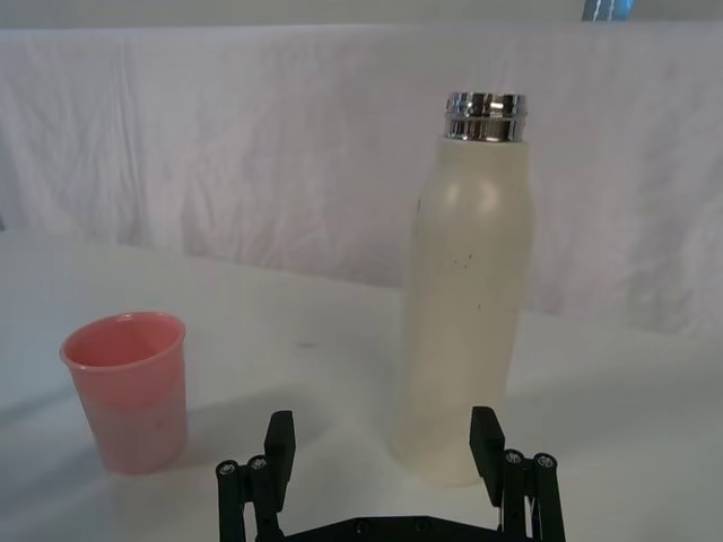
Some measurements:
Is the cup lid seen at (127, 390) nearer to the point the photo was taken from than point (290, 61)? -> yes
From the camera's point of view, which is nearer: point (560, 228) or point (42, 482)? -> point (42, 482)
Which is at a greater distance from the camera, point (67, 403) or point (338, 98)? -> point (338, 98)
Q: distance between the cup lid seen at (127, 390) and point (560, 228)? -> 47.7 cm
Estimate the true distance between point (612, 41) and point (67, 403). -> 60.0 cm
distance camera point (228, 367) -> 38.6 cm
What's the depth of point (612, 41) in this frame? -> 45.2 cm
How far is point (42, 482) located from point (338, 98)? -> 48.6 cm
